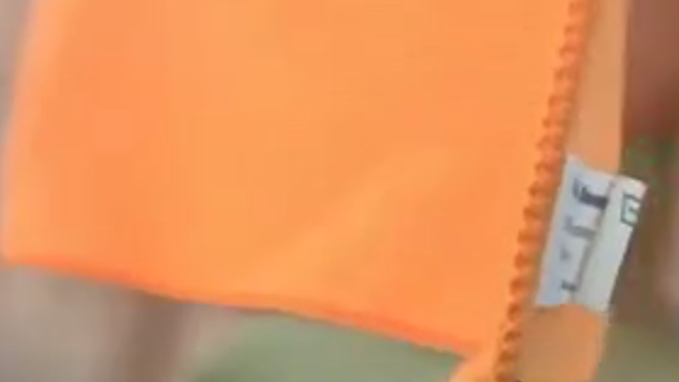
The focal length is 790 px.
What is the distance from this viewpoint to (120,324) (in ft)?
1.004

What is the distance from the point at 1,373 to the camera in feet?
1.078

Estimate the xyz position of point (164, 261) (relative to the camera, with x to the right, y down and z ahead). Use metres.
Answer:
(-0.062, 0.026, 0.286)

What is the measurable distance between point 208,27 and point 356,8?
57mm

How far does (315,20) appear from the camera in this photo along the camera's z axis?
0.877 feet

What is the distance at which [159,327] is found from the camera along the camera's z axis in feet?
0.976

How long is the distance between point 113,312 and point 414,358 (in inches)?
5.01

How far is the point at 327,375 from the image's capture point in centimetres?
25.4

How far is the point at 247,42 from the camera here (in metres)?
0.278

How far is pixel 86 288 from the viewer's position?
0.316 meters

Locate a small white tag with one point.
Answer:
(592,242)

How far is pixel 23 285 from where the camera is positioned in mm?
331

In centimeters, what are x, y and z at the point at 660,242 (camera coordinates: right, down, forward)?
(9.2, 1.4, 21.9)
